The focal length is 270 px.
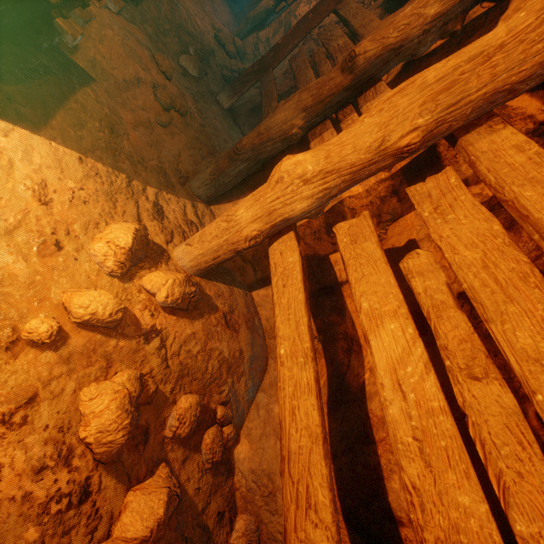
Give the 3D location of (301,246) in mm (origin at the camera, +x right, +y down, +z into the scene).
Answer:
(292, -250, 2707)

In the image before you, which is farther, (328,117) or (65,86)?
(328,117)

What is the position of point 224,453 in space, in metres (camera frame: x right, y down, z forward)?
(-0.36, 1.37, 2.06)

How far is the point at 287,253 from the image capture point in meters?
1.98

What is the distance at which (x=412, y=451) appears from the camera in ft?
3.36

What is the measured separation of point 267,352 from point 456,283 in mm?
1709

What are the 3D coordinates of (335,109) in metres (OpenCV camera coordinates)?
(0.58, -1.49, 2.49)

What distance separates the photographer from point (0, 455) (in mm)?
1090

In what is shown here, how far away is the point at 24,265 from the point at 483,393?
225 centimetres

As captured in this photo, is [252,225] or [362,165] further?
[252,225]

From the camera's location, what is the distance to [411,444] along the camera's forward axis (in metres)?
1.04

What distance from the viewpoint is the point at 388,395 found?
116 cm

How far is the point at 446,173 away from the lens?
1.52 m

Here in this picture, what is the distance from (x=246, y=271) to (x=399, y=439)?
7.03 ft

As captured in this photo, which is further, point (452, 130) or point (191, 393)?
point (191, 393)

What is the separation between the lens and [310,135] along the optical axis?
256cm

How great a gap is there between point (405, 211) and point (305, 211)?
895 millimetres

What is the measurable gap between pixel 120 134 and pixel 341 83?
1.96 meters

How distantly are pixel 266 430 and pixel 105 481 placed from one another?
1.13m

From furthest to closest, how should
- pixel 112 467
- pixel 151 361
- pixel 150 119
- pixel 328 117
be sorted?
pixel 150 119
pixel 328 117
pixel 151 361
pixel 112 467

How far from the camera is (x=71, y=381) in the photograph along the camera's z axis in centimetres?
142

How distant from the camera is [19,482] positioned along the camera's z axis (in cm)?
110

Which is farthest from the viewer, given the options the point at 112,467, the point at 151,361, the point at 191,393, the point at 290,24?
the point at 290,24
